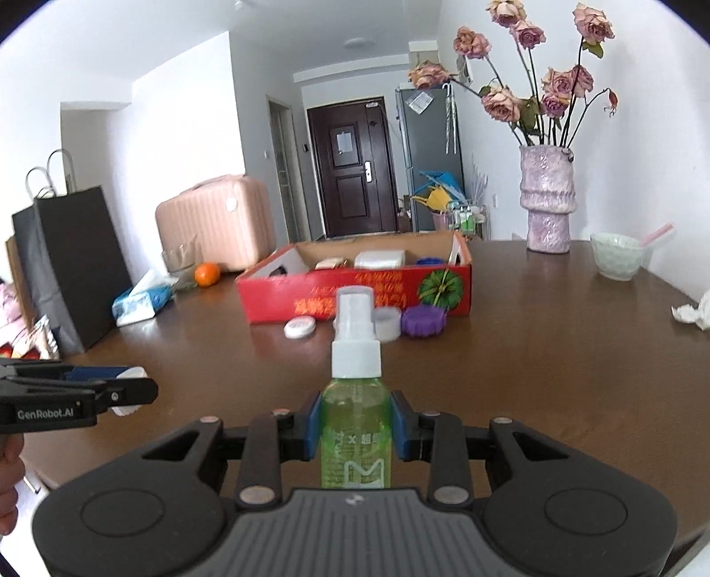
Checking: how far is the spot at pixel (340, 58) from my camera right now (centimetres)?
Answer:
roughly 338.5 centimetres
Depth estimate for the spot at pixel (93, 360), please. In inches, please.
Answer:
roughly 17.2 inches
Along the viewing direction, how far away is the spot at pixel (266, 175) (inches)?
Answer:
roughly 122.2 inches
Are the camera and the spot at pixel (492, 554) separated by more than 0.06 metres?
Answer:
no
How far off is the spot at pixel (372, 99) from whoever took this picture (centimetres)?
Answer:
roughly 403.1 centimetres
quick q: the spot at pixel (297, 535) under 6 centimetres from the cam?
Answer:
yes
